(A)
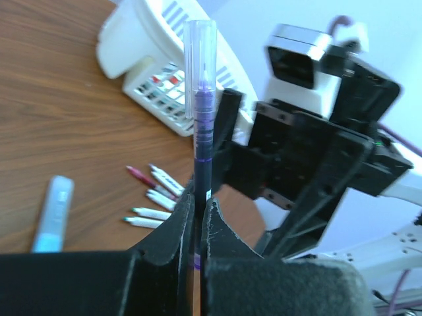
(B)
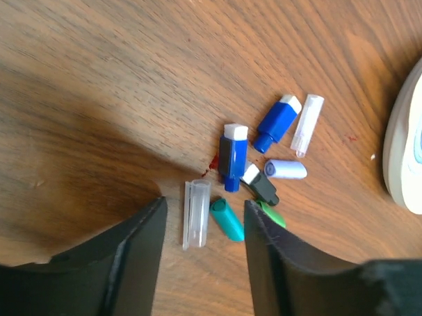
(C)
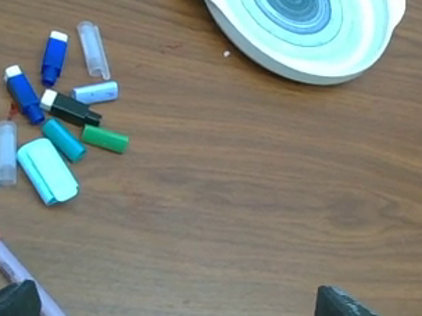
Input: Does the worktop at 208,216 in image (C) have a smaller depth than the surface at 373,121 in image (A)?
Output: no
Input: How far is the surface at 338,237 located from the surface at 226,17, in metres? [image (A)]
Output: 0.787m
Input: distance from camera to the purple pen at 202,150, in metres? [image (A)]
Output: 0.129m
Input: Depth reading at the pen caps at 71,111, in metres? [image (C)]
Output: 0.362m
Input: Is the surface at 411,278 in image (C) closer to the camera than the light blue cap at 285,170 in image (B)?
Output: no
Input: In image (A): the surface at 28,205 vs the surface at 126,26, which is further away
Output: the surface at 126,26
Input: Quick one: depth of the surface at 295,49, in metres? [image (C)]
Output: 0.462m
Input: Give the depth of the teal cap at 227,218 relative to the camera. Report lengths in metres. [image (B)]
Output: 0.168m
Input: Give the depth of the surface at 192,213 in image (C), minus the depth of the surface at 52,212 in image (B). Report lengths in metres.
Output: 0.250m
